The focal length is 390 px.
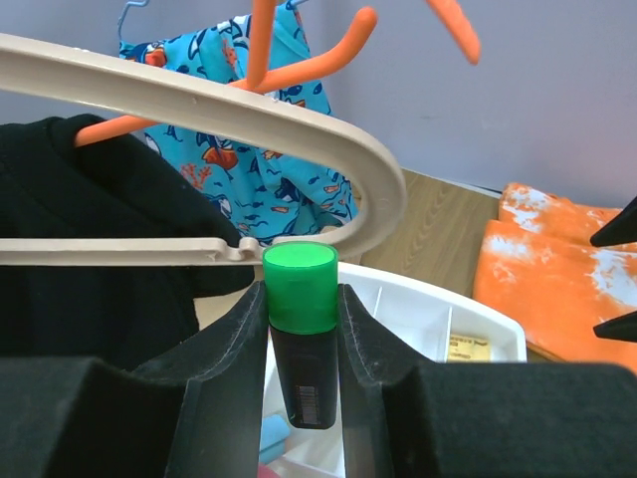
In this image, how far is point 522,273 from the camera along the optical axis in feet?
1.722

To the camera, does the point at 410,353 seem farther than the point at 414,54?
No

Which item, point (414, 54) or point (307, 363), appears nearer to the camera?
point (307, 363)

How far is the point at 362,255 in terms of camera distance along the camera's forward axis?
0.611m

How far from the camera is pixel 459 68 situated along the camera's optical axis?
59.6cm

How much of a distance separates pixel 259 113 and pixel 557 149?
25.72 inches

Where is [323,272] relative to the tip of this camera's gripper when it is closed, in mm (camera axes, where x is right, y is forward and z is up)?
(7, -22, 9)

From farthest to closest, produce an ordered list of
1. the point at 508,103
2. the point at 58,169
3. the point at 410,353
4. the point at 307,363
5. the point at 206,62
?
1. the point at 508,103
2. the point at 206,62
3. the point at 58,169
4. the point at 307,363
5. the point at 410,353

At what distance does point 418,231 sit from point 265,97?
54.2 centimetres

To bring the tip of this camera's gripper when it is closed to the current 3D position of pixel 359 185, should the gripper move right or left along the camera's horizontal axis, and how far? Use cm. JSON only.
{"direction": "right", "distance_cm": 2.0}

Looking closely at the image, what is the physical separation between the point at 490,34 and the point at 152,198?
0.545 metres

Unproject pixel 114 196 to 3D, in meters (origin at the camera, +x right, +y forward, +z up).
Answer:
(-0.102, 0.191, 0.023)

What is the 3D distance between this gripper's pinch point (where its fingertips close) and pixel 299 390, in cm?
3.8

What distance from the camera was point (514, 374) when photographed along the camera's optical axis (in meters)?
0.033

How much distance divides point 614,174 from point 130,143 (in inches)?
27.53

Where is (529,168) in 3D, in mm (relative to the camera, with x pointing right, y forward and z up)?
(359, 667, 129)

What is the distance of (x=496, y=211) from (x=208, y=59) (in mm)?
492

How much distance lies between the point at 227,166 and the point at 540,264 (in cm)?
43.5

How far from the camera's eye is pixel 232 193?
476 mm

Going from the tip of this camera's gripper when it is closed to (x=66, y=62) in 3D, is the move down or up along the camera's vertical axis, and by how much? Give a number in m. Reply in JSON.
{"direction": "up", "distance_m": 0.069}

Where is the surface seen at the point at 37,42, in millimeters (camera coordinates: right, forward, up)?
(-80, 108, 57)

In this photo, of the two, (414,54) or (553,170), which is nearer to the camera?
(414,54)

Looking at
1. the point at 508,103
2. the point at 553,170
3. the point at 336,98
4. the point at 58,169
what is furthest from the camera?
the point at 336,98

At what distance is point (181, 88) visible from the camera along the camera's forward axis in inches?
4.35

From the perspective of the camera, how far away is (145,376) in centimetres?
6.8

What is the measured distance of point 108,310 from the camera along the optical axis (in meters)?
0.234

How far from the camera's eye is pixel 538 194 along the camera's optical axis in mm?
587
